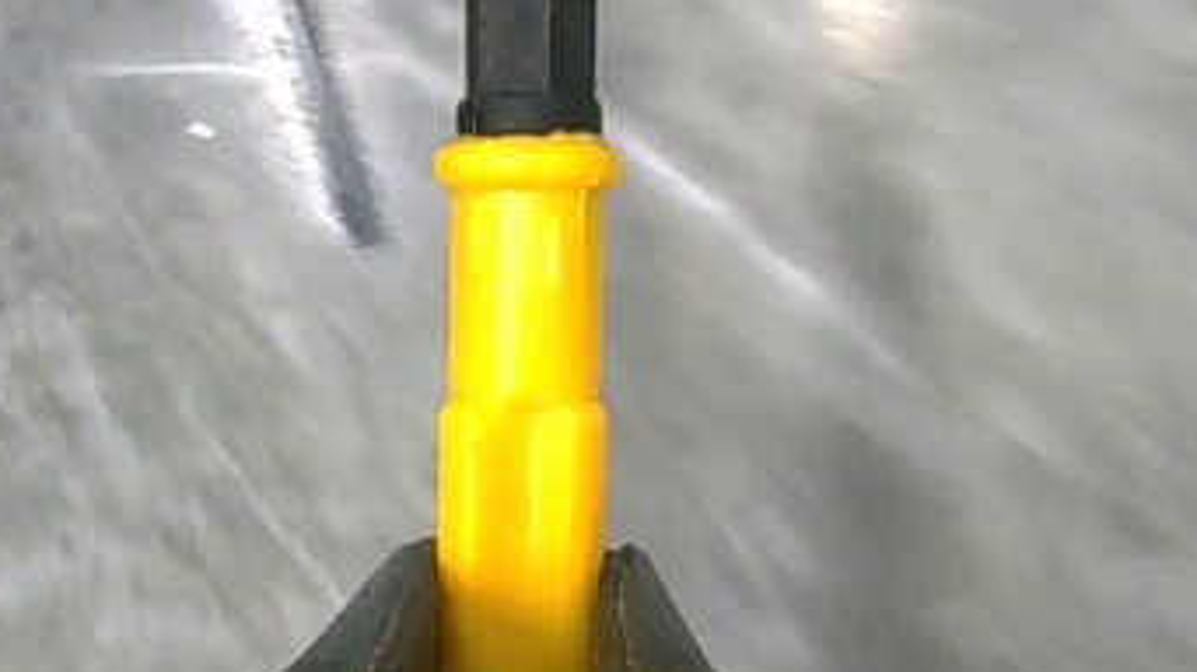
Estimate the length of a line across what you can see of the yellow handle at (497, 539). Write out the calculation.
Real span ≈ 1.6 cm
Edge pixels: (439, 539), (600, 539)
Span in the image = 600 - 439 = 161 px
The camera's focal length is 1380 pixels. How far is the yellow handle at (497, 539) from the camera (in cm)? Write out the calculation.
Distance from the camera = focal length * real span / span in the image = 1380 * 1.6 / 161 = 13.7 cm
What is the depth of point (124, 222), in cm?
25.3
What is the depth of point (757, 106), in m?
0.233
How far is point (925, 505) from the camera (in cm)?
24.0
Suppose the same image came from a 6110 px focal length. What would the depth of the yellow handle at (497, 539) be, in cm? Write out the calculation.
Distance from the camera = focal length * real span / span in the image = 6110 * 1.6 / 161 = 60.7 cm
